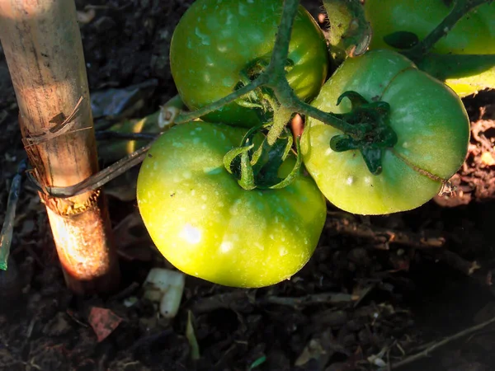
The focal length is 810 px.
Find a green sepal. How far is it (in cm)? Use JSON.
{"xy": [293, 171], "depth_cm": 29.3}
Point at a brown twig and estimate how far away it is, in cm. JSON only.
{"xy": [382, 233], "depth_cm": 41.4}
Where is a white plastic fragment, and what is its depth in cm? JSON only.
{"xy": [165, 289], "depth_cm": 40.6}
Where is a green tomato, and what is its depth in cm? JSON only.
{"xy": [224, 211], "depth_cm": 29.7}
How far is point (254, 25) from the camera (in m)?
0.300
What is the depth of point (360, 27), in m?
0.283
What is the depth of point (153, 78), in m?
0.454
